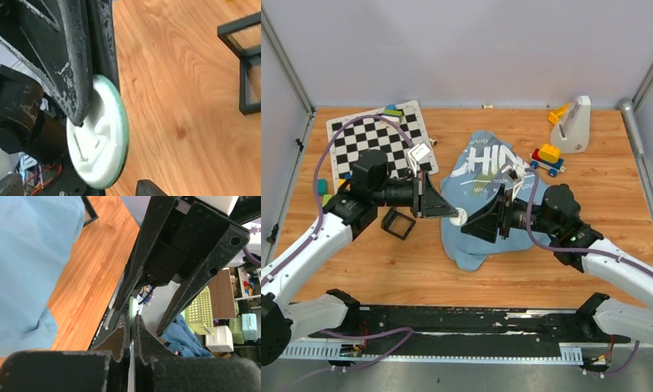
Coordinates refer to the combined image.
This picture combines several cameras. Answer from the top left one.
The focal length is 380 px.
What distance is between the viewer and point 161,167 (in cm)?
43.0

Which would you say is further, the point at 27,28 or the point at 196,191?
the point at 196,191

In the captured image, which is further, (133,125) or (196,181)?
(133,125)

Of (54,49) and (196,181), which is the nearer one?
(54,49)

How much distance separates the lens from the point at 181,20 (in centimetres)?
55.7

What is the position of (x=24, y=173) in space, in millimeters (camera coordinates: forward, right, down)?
(560, -162, 114)

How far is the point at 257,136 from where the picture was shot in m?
0.386

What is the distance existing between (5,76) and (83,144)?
341mm

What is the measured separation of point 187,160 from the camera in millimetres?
417

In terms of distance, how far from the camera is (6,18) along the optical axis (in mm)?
173

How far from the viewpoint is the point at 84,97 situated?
0.136 metres

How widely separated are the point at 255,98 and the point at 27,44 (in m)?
0.303

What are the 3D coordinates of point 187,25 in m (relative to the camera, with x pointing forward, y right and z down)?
(0.543, 0.076, -0.098)

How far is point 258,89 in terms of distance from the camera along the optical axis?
16.44 inches

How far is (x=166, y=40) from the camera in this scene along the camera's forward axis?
0.551m

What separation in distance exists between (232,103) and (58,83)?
0.312m
